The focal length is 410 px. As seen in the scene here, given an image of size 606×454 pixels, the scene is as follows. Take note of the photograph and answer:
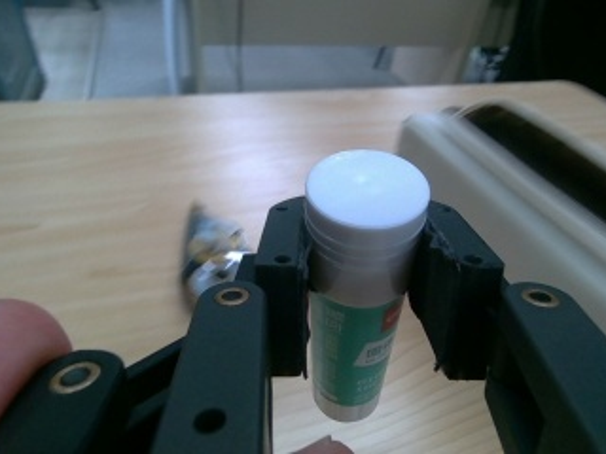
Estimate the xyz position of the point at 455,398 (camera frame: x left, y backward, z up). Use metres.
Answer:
(-0.080, -0.212, -0.090)

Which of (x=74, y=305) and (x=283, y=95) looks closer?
(x=74, y=305)

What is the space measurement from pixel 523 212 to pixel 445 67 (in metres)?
1.83

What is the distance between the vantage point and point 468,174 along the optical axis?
20.0 centimetres

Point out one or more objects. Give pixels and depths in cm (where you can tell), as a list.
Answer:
- pencil case [570,207]
- clip [213,256]: 25.1 cm
- glue stick [362,284]: 8.6 cm

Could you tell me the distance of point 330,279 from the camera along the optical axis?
0.289 feet

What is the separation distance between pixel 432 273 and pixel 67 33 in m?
2.61

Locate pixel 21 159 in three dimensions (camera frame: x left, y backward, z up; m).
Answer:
(0.222, -0.332, 0.053)

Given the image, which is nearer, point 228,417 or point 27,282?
point 228,417

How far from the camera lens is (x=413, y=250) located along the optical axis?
0.288 ft

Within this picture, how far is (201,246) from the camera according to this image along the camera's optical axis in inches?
10.11

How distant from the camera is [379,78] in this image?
2.08m

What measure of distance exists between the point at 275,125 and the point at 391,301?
34.6 cm

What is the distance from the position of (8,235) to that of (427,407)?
0.28 metres

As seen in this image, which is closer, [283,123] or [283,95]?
[283,123]

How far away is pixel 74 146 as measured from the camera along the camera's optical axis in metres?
0.35

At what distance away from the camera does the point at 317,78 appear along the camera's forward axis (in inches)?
75.74

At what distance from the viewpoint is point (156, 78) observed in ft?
6.01
